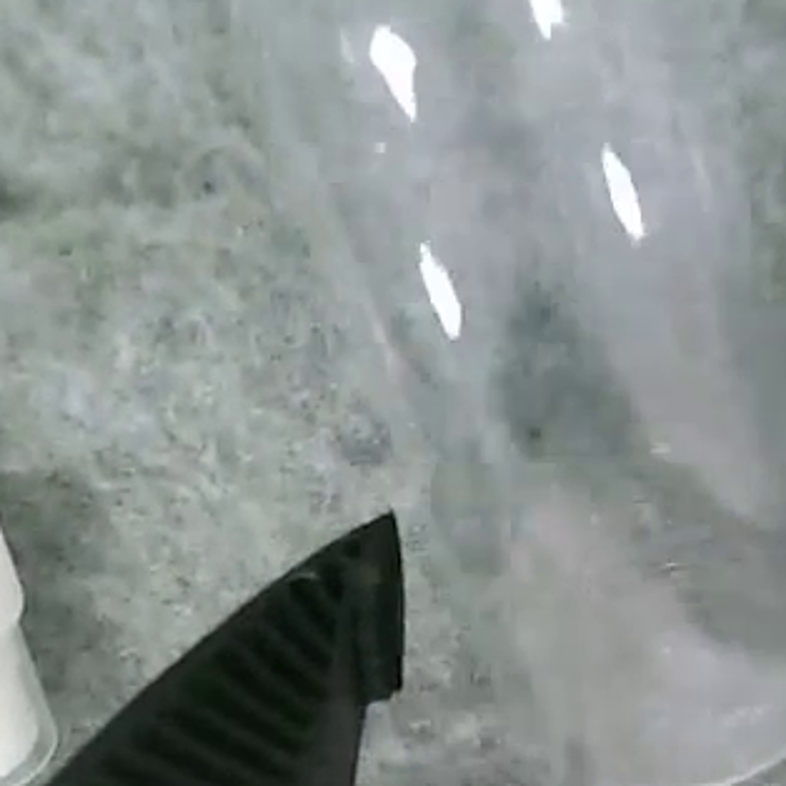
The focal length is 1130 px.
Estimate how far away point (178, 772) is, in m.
0.093
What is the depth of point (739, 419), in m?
0.151
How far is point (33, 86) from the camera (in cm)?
13.4
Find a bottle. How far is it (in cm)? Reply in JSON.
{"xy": [474, 8], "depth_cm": 13.0}
